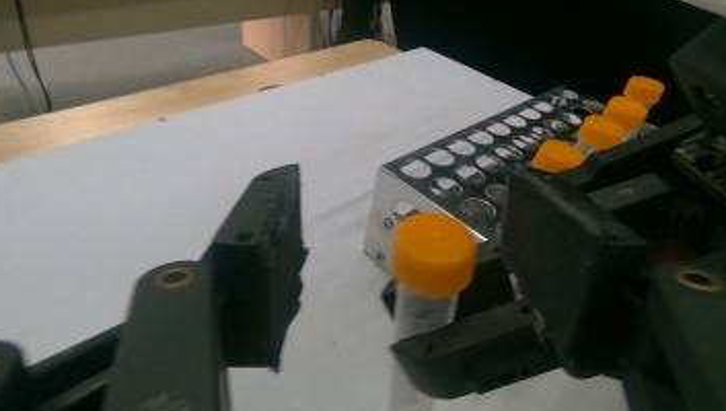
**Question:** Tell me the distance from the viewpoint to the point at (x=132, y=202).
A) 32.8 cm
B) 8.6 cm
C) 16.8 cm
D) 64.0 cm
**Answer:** A

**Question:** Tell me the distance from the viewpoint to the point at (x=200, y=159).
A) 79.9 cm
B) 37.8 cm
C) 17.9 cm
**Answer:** B

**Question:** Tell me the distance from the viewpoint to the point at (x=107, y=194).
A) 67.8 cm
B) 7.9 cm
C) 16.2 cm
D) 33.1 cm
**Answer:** D

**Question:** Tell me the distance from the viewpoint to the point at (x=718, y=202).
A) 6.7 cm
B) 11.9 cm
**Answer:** B

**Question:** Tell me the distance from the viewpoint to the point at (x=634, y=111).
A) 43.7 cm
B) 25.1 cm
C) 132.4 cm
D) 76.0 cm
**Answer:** B

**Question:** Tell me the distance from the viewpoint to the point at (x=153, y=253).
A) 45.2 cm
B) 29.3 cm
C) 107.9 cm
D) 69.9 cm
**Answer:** B

